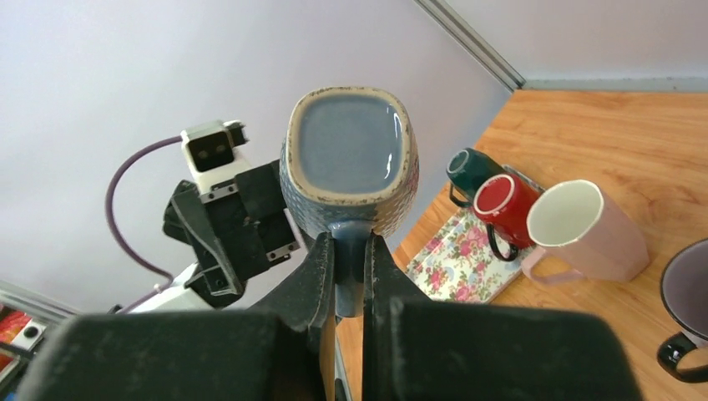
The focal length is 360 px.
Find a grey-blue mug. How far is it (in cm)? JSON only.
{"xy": [350, 149], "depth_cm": 12.3}
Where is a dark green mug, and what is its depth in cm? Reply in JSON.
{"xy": [472, 167], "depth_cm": 58.3}
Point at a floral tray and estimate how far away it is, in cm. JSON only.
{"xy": [458, 273], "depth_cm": 62.6}
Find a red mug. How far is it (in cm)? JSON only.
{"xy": [505, 196], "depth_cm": 50.6}
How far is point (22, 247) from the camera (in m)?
0.758
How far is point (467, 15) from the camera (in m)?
0.727
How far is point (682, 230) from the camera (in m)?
0.381
